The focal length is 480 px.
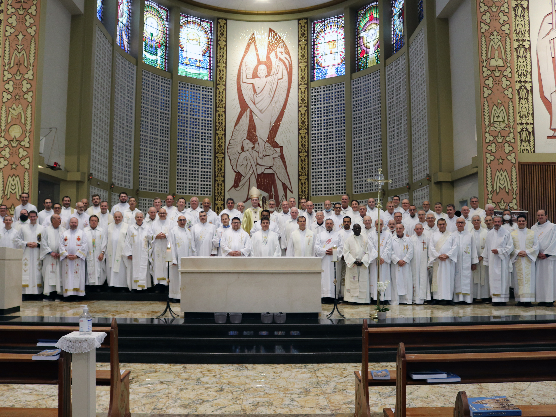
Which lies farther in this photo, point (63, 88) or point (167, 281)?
point (63, 88)

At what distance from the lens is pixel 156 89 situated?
14892 millimetres

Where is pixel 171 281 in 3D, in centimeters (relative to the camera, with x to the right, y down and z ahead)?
(-194, 133, 870)

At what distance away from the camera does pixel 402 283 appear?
8814 millimetres

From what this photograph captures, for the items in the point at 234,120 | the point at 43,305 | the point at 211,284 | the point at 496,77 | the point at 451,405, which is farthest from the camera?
the point at 234,120

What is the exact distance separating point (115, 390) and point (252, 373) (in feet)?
6.34

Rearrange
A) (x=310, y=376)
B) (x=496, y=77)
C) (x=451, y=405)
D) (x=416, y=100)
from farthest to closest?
(x=416, y=100)
(x=496, y=77)
(x=310, y=376)
(x=451, y=405)

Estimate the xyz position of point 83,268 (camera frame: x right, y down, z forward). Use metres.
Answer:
(-3.65, 1.12, 8.93)

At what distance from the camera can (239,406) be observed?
4018mm

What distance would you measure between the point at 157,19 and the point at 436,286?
11.8 m

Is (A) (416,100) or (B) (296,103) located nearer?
(A) (416,100)

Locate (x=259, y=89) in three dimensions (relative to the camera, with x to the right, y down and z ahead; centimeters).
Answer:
(-62, -396, 1583)

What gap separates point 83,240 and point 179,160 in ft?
21.4

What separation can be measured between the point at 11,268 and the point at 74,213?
3392 millimetres

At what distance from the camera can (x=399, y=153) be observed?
13764 mm

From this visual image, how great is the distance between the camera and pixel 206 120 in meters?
15.6

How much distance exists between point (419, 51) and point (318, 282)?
27.8 ft

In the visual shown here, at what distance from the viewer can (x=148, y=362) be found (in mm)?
5526

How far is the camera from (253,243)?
8.80m

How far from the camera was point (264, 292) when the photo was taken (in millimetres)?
6535

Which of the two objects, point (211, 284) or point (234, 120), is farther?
point (234, 120)

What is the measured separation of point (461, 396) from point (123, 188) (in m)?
12.8

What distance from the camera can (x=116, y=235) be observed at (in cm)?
948
